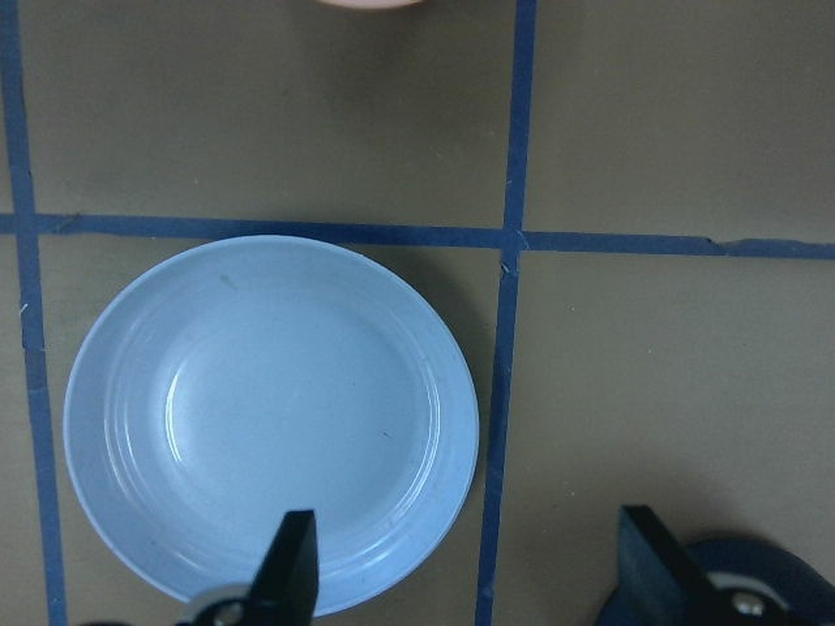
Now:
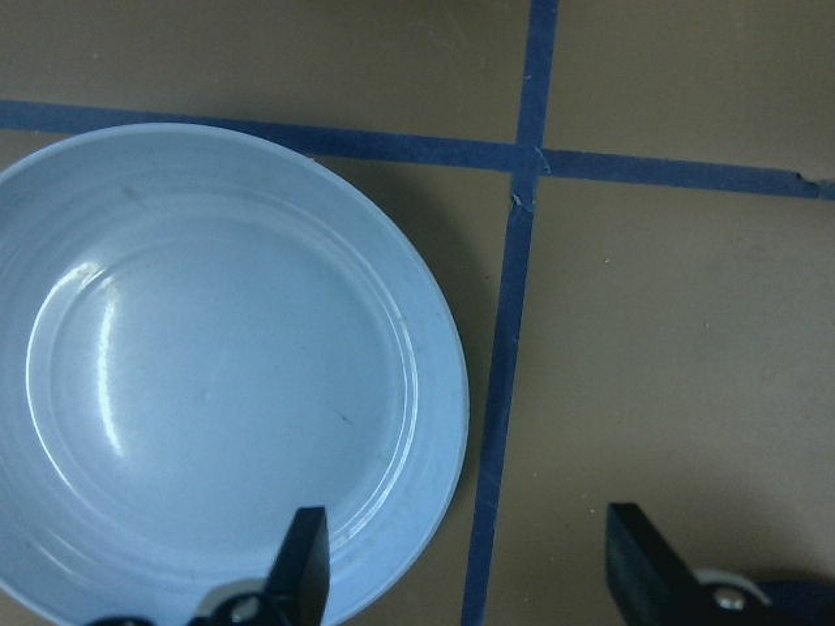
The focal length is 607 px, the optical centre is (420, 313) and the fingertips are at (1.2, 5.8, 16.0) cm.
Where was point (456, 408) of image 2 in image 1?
[469, 423]
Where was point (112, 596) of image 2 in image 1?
[216, 577]
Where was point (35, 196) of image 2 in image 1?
[160, 287]
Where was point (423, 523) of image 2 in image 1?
[448, 509]
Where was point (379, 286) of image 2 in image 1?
[408, 336]
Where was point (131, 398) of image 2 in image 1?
[227, 428]
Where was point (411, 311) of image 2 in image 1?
[433, 353]
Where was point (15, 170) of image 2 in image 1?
[150, 273]
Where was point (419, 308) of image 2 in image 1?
[438, 351]
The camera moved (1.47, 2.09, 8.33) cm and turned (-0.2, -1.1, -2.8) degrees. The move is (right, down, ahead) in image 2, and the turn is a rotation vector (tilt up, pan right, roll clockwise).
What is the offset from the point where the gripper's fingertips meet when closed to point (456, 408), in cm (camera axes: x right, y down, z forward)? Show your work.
Same point in image 1: (469, 423)
Lens distortion: small
With the camera's turn undone = (469, 423) rotated by (0.2, 1.1, 2.8) degrees = (475, 424)
Shift in x = 475 − 456 = 19 px
Pixels from centre = 475 − 420 = 55 px
Depth = (focal length × move right − pixels from centre × move ahead) ÷ shift = (607 × 1.47 − 55 × 8.33) ÷ 19 = (892.29 − 458.15) ÷ 19 = 434.14 ÷ 19 = 22.8 cm
Right of the camera = (x − centre x) × depth ÷ focal length = (456 − 420) × 22.8 ÷ 607 = 1.4 cm
Down from the camera = (y − centre y) × depth ÷ focal length = (408 − 313) × 22.8 ÷ 607 = 3.6 cm
Offset = (right, down, depth) − fingertips = (1.4, 3.6, 22.8) − (1.2, 5.8, 16.0) = (0.2, -2.2, 6.8) cm
Would the fingertips close on that exact spot? no
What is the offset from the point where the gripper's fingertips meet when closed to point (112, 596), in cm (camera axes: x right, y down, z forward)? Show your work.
Same point in image 1: (216, 577)
Lens distortion: small
With the camera's turn undone = (216, 577) rotated by (0.2, 1.1, 2.8) degrees = (217, 563)
Shift in x = 217 − 112 = 105 px
Pixels from centre = 217 − 420 = -203 px
Depth = (focal length × move right − pixels from centre × move ahead) ÷ shift = (607 × 1.47 − (-203) × 8.33) ÷ 105 = (892.29 − (-1690.99)) ÷ 105 = 2583.28 ÷ 105 = 24.6 cm
Right of the camera = (x − centre x) × depth ÷ focal length = (112 − 420) × 24.6 ÷ 607 = -12.5 cm
Down from the camera = (y − centre y) × depth ÷ focal length = (596 − 313) × 24.6 ÷ 607 = 11.5 cm
Offset = (right, down, depth) − fingertips = (-12.5, 11.5, 24.6) − (1.2, 5.8, 16.0) = (-13.7, 5.7, 8.6) cm
Would the fingertips close on that exact spot? no
